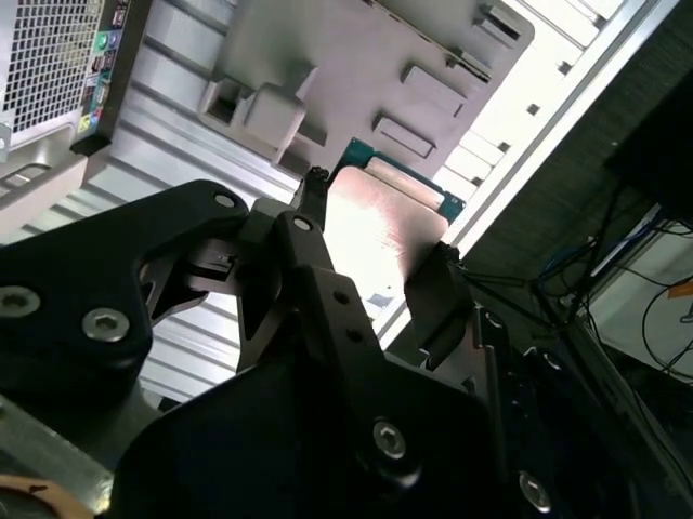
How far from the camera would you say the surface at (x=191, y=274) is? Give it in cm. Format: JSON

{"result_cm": 10.2}

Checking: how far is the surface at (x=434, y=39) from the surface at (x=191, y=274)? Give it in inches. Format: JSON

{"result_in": 12.7}

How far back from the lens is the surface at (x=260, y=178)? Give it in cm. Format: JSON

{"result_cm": 42.1}

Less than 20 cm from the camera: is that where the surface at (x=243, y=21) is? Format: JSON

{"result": false}

